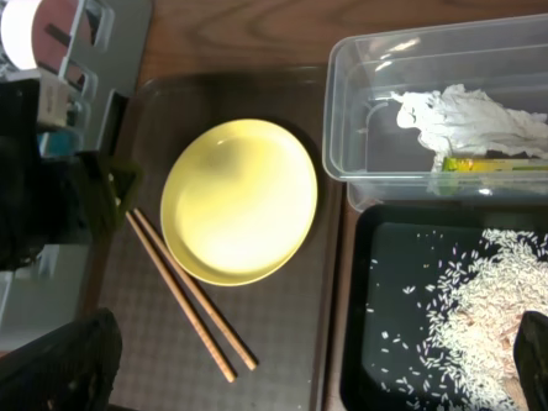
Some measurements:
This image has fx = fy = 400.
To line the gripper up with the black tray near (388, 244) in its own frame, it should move 7 centimeters right and 13 centimeters down.
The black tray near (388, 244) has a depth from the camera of 39 centimeters.
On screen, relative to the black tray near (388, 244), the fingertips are lower.
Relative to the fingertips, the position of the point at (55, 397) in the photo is lower.
